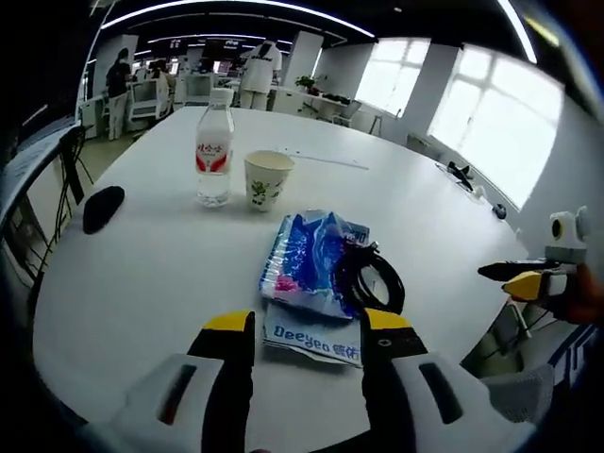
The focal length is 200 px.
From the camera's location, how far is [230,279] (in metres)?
0.21

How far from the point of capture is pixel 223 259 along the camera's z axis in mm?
225

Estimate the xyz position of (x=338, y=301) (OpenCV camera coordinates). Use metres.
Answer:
(0.028, 0.071, 0.174)

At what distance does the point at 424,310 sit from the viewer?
241 mm

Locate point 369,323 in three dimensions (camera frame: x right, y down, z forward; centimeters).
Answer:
(2.8, 4.6, 8.2)

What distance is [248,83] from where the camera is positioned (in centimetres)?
203.7

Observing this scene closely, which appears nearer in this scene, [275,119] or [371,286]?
[371,286]

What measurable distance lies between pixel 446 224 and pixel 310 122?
2.600 feet

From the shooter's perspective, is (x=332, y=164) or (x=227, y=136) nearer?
(x=227, y=136)

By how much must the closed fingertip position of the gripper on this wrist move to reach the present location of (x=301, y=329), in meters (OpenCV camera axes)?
(-0.004, 0.051, 0.049)

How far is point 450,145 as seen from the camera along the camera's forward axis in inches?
81.57

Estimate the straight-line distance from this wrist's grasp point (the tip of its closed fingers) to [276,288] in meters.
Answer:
0.07

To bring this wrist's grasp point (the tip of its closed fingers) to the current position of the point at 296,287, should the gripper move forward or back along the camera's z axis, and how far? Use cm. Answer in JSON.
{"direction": "forward", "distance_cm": 6.9}

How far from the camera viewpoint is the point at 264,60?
6.082 feet

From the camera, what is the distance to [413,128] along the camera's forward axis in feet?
8.50

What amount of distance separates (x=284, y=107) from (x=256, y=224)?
3.14 metres

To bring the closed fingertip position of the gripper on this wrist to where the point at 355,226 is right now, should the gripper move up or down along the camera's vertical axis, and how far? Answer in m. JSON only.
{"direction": "up", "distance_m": 0.049}

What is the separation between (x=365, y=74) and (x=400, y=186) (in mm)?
4630

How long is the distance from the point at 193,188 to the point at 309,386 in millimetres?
338

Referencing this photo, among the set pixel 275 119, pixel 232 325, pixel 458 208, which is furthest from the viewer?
pixel 275 119

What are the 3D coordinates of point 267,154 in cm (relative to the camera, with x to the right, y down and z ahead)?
(-6.5, -11.1, 29.7)

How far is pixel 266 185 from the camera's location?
0.27 m

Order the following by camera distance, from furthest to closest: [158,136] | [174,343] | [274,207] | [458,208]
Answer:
1. [458,208]
2. [158,136]
3. [274,207]
4. [174,343]

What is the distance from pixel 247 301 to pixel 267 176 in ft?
0.54

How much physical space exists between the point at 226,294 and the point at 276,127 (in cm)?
67.0

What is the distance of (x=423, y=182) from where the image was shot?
2.374ft
